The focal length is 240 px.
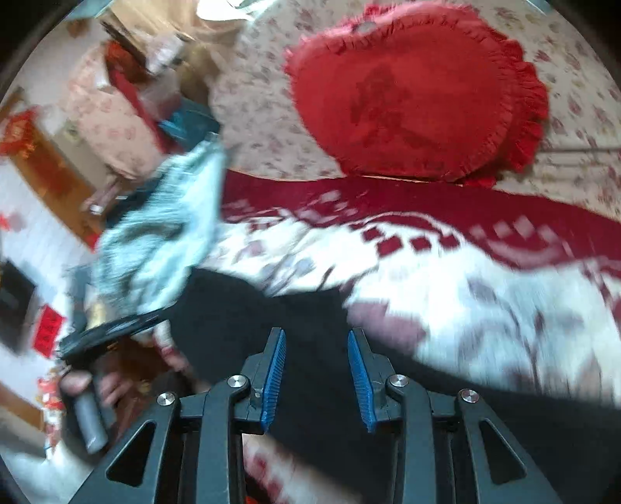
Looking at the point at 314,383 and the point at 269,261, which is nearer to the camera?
the point at 314,383

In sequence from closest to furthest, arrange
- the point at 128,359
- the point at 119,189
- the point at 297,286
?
1. the point at 297,286
2. the point at 128,359
3. the point at 119,189

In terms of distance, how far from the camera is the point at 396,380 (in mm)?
75

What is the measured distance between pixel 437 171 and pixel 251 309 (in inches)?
12.35

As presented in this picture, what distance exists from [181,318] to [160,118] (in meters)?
0.91

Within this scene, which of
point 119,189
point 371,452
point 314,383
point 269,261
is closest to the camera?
point 371,452

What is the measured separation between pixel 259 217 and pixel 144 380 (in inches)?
27.87

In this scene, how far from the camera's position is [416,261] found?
0.704ft

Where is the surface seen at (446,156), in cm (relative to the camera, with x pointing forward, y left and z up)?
(26.4, -18.6, 16.3)

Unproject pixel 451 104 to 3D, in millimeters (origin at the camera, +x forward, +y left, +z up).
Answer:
(201, -172, 211)

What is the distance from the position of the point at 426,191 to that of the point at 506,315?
0.627 feet

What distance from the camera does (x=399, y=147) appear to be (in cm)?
29.5

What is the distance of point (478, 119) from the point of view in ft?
0.64

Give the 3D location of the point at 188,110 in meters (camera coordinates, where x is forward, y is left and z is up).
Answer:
(0.744, 0.531, 0.706)

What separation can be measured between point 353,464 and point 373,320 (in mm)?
121

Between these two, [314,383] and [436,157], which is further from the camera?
[436,157]

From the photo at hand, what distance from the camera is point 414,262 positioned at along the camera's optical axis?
214mm

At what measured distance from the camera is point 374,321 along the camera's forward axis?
198mm

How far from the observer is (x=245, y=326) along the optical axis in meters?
0.23

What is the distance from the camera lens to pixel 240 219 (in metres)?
0.49

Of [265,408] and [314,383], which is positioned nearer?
[265,408]

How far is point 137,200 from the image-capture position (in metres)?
0.41

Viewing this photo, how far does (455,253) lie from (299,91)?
0.36 m
